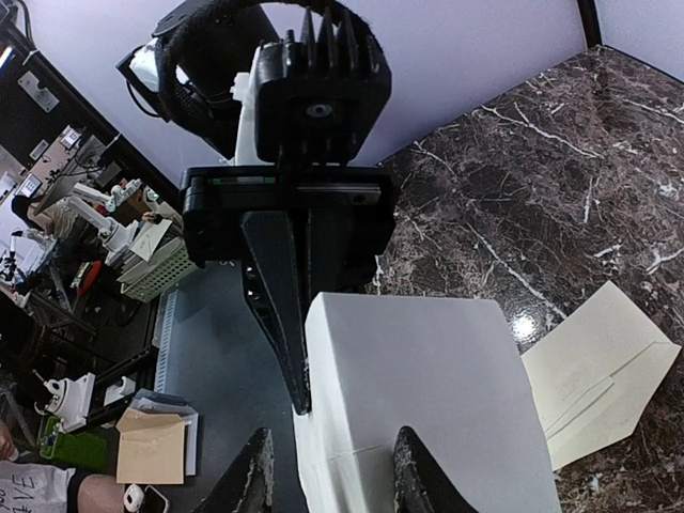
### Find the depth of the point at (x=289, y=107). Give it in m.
0.101

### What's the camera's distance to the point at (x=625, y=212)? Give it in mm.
373

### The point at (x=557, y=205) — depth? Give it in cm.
44.2

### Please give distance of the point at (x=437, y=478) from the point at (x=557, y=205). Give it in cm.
49.0

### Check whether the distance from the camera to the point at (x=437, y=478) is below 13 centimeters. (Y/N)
Y

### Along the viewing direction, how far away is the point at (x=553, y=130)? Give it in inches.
20.4

